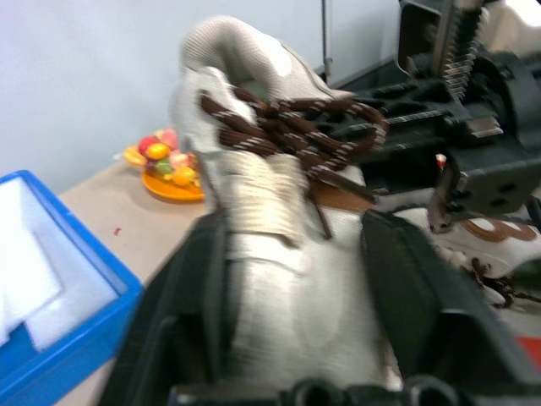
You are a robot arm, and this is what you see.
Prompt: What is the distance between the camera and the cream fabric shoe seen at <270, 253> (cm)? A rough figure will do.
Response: 9

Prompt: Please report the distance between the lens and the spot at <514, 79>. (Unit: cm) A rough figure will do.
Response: 11

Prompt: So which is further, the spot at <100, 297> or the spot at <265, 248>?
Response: spot at <100, 297>

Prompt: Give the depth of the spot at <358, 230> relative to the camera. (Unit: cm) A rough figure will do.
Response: 11

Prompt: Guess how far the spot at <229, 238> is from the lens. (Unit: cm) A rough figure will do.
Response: 9

